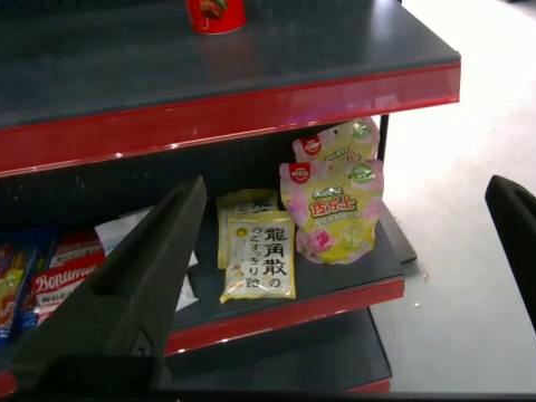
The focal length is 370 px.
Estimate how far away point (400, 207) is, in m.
1.580
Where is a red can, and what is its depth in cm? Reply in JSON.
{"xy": [229, 20], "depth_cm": 42.8}
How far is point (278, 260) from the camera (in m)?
0.689
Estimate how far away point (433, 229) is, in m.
1.496
